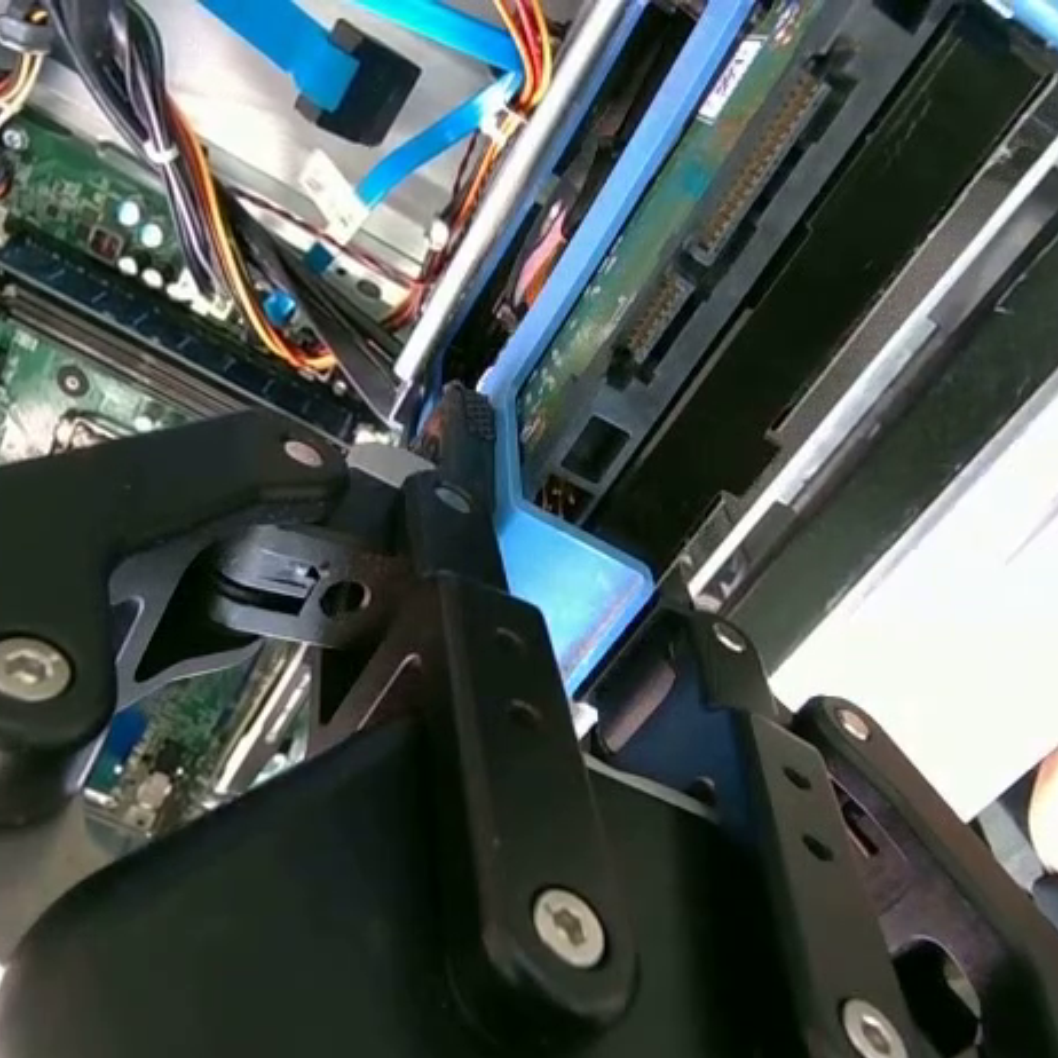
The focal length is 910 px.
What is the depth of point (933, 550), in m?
0.384
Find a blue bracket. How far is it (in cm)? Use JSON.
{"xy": [587, 589], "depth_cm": 13.6}
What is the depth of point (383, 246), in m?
0.285
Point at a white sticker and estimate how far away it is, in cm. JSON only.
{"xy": [324, 182], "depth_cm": 26.7}
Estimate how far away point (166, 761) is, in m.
0.419
